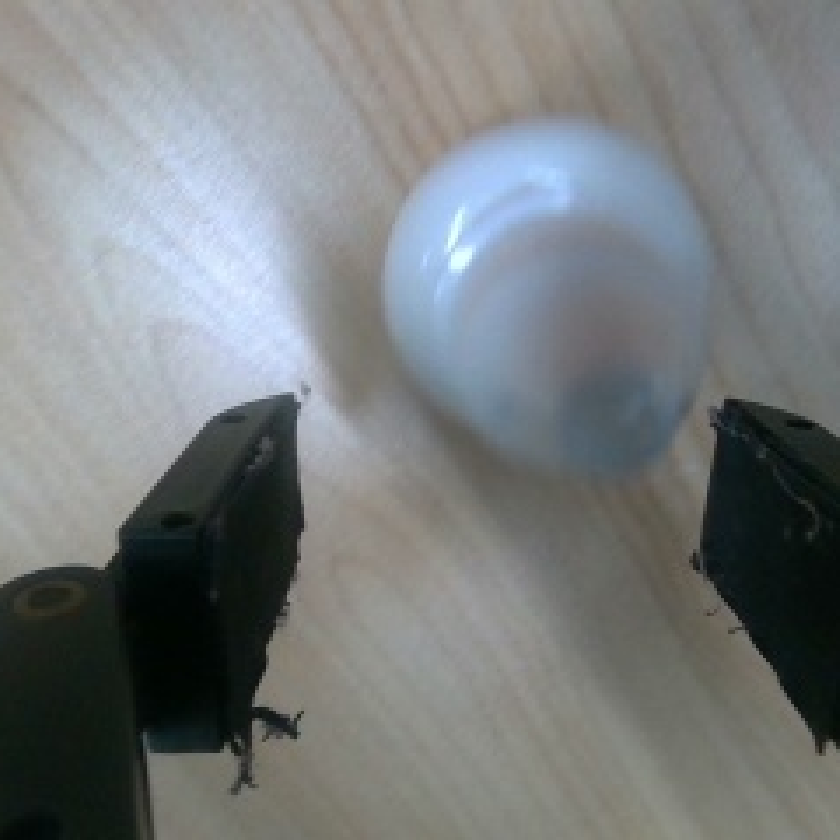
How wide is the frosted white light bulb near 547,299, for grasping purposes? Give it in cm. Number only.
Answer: 5.2
